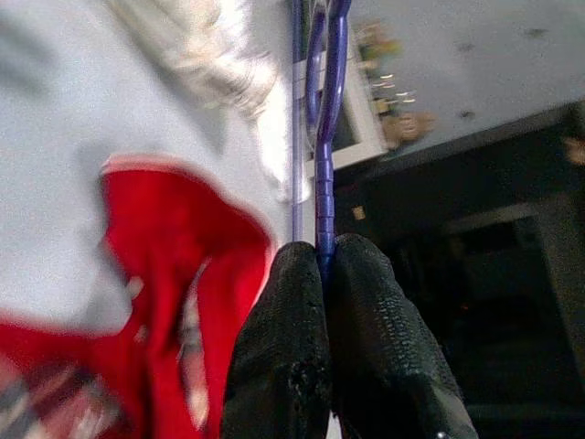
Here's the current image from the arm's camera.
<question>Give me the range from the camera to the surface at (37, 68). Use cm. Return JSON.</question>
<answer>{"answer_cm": 25.5}</answer>
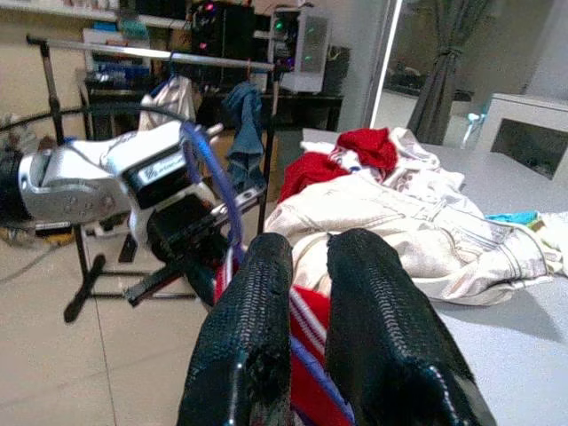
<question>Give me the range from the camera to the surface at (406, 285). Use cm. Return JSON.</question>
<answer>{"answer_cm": 7.1}</answer>
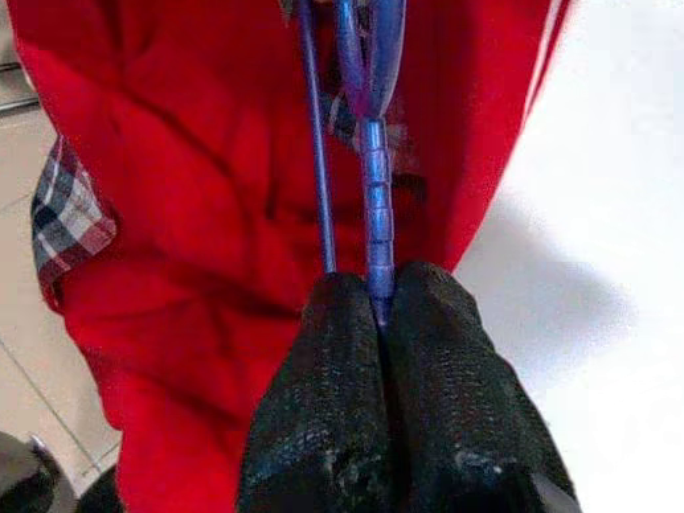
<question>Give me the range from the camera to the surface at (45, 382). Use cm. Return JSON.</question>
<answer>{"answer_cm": 93.3}</answer>
